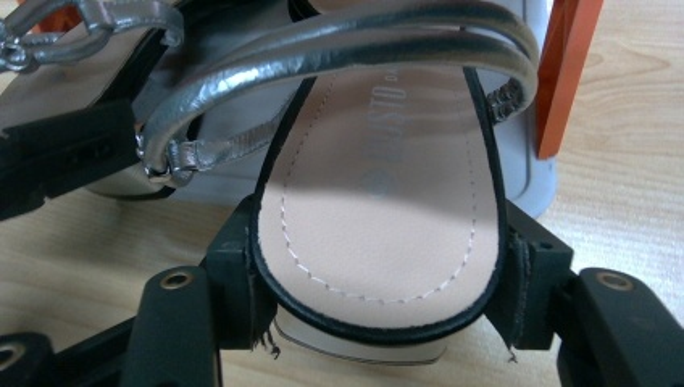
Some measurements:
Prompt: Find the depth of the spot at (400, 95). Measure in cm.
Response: About 9.1 centimetres

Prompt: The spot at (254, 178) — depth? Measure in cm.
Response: About 16.1 centimetres

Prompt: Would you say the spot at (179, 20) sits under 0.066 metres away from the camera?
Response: No

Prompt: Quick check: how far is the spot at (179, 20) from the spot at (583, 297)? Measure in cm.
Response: About 15.9 centimetres

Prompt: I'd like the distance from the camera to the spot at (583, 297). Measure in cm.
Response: About 6.2 centimetres

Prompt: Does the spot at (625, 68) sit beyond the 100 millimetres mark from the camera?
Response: Yes

